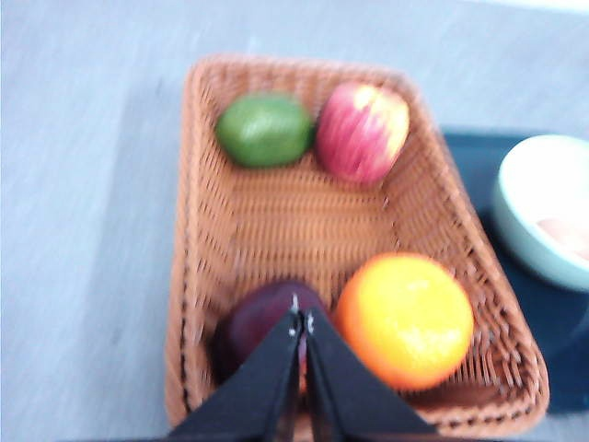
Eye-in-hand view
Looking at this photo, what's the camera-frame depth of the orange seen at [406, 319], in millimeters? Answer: 225
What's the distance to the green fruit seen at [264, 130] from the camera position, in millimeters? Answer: 314
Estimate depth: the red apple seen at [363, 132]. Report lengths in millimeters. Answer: 308
